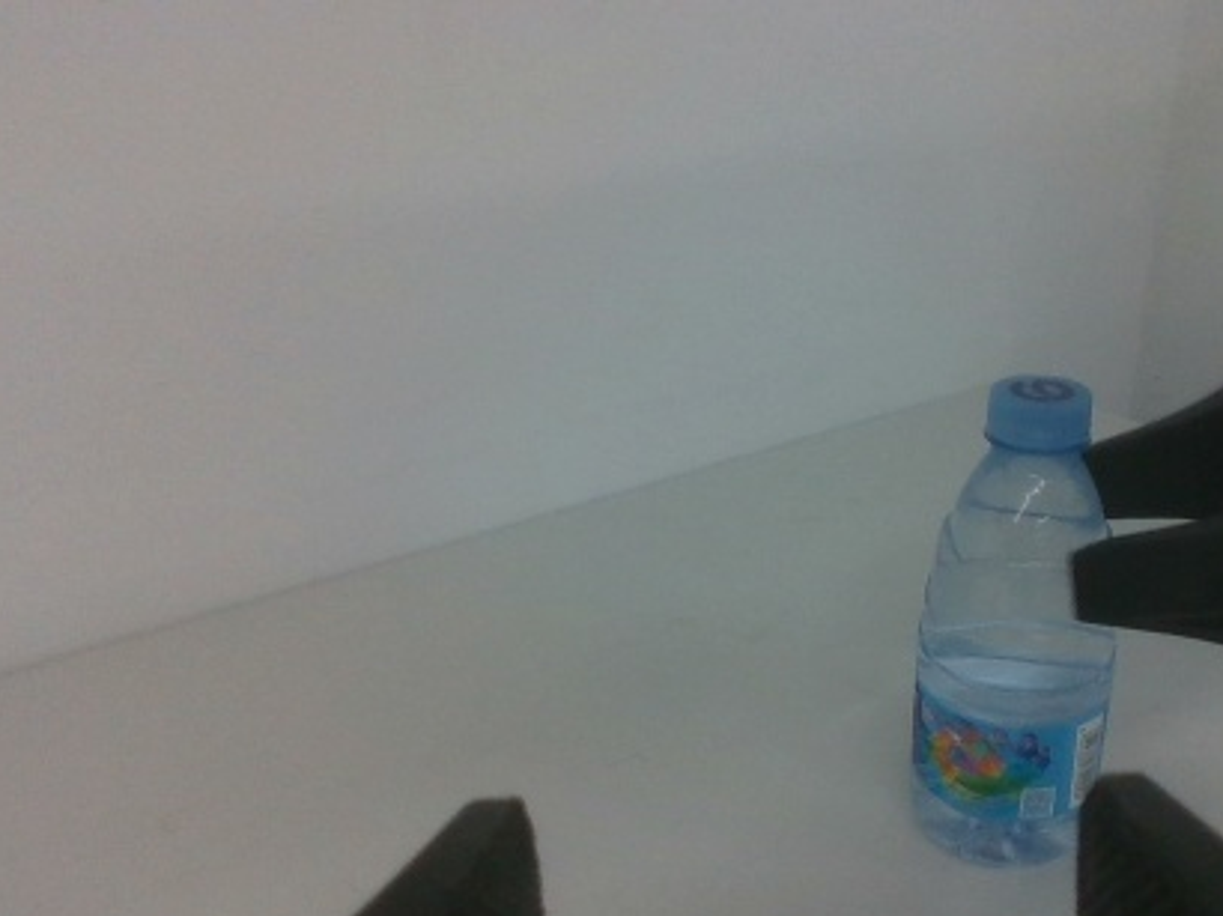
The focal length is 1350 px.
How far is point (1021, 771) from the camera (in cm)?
45.2
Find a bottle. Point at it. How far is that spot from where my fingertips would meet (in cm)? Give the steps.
Where the fingertips would meet: at (823, 887), depth ≈ 11.9 cm
Bottle: at (1012, 660), depth ≈ 43.6 cm
Ahead = object depth - fingertip depth = 43.6 - 11.9 = 31.7 cm
Right of the fingertips ≈ 7.2 cm
Down from the fingertips ≈ 0.9 cm
Straight-line distance = √(ahead² + right² + down²) = √(31.7² + 7.2² + 0.9²) = 32.5 cm
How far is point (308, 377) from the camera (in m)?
0.615
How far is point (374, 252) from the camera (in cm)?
61.4
